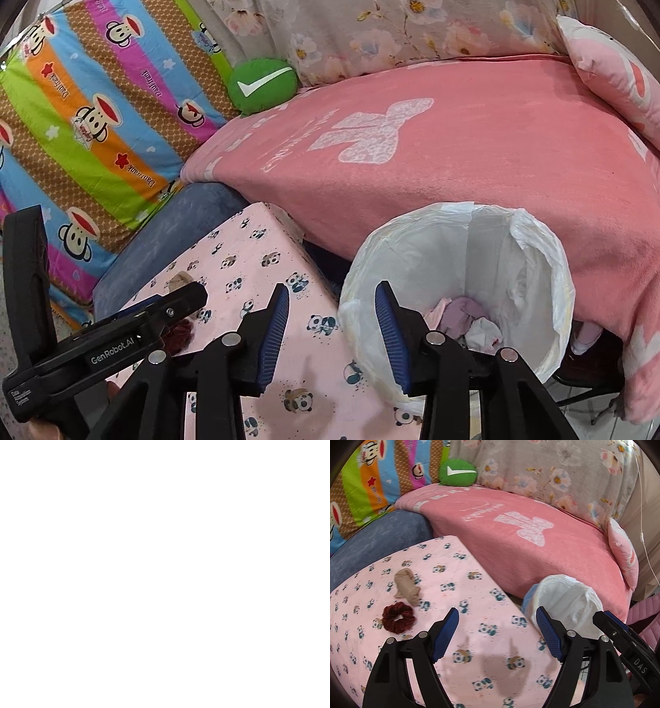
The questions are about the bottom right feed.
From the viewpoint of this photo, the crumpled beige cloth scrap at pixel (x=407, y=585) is 9 in away.
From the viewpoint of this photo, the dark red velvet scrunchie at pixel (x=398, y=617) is 8 in away.
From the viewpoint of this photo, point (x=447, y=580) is 12 in away.
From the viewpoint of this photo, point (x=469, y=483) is 35 in away.
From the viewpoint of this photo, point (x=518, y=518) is 20 in away.
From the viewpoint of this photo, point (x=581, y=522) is 28 in away.
